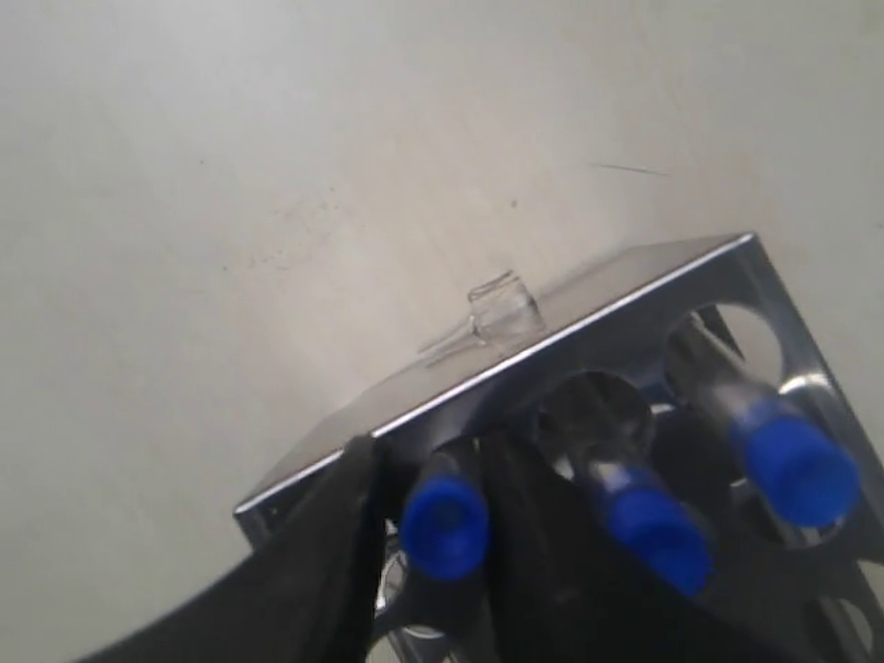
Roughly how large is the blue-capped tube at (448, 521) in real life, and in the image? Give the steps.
Actual size: about 1.6 cm
Opposite edges: (424, 570), (472, 474)
Apparent size = sqrt((472 - 424)^2 + (570 - 474)^2) = 107 px
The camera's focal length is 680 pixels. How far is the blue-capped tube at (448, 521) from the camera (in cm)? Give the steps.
Distance from the camera = focal length * actual size / apparent size = 680 * 1.6 / 107 = 10.2 cm
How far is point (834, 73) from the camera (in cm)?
20.7
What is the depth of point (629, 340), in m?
0.126
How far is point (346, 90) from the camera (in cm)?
21.1
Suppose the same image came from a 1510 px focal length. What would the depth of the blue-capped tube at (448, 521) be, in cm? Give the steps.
Distance from the camera = focal length * actual size / apparent size = 1510 * 1.6 / 107 = 22.6 cm
